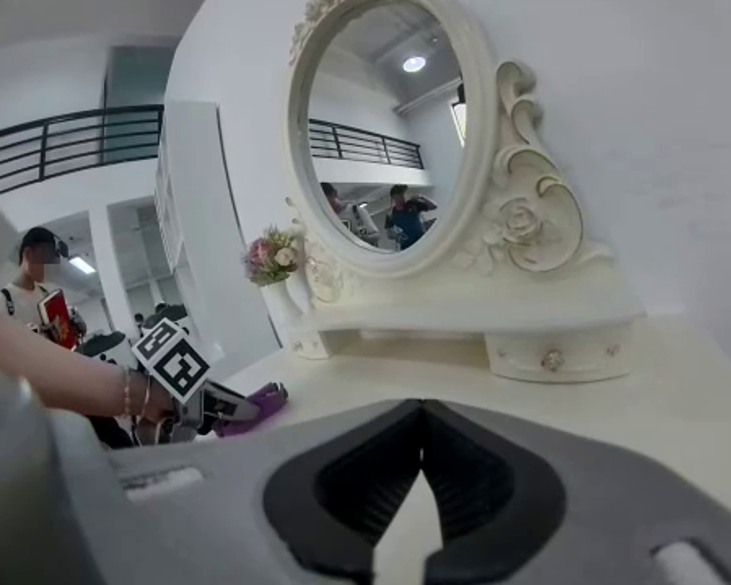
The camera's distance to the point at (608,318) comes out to 16 cm.
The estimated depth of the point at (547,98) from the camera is 23 cm.
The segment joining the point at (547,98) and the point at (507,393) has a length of 42 cm.
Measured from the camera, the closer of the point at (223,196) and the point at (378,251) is the point at (378,251).
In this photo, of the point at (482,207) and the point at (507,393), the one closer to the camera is the point at (507,393).
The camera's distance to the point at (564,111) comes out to 22 cm.
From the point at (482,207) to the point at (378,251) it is 26 cm.
